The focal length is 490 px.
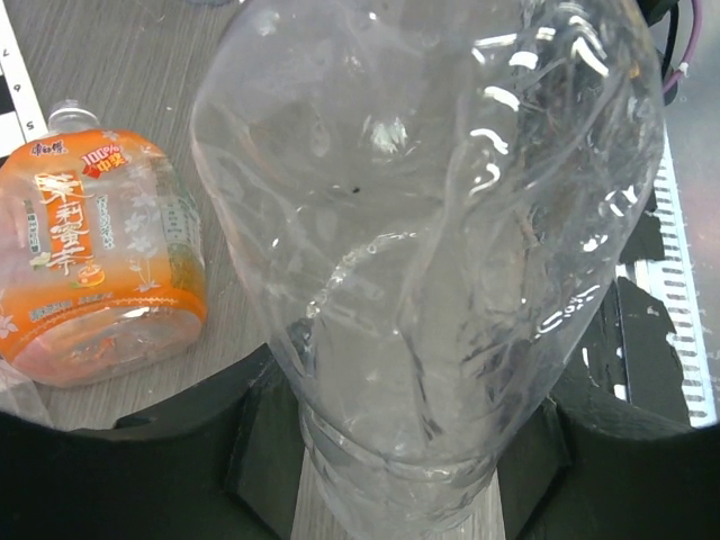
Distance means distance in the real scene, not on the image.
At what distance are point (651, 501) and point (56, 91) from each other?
469 mm

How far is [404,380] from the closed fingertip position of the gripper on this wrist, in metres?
0.076

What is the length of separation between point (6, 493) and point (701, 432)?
2.32 inches

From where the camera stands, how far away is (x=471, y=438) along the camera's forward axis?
7.2 cm

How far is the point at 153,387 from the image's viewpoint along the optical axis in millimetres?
321

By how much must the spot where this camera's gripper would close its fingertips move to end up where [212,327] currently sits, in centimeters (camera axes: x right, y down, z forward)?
(-10.9, 2.0, 18.7)

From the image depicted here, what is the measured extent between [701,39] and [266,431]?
1.907ft

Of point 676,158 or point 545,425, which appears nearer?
point 545,425

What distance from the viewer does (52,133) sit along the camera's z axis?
1.100 ft

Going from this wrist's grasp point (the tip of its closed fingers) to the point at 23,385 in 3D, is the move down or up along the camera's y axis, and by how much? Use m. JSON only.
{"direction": "down", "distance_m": 0.049}

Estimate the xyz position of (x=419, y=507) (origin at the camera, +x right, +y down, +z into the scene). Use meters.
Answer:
(0.010, 0.041, 0.082)

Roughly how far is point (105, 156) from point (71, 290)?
0.092 meters

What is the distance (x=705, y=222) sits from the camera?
0.382 m

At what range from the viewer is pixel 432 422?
0.072 meters

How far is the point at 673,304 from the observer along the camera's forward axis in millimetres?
354

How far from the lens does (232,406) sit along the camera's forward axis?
0.276 feet

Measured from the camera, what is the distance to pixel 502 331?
72mm

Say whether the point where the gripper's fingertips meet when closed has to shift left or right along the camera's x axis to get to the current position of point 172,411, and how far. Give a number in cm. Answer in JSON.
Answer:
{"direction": "left", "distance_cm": 4.2}

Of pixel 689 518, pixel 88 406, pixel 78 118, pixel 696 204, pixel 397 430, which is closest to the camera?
pixel 689 518

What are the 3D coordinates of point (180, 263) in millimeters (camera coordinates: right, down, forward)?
(-103, -3, 291)

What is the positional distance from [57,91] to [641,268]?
0.479m

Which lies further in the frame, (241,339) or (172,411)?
(241,339)

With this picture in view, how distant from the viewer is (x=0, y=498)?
41mm

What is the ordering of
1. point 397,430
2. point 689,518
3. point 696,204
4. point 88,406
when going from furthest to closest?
1. point 696,204
2. point 88,406
3. point 397,430
4. point 689,518

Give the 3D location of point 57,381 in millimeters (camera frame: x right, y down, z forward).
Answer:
(-171, 64, 292)

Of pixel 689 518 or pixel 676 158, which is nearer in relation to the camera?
pixel 689 518
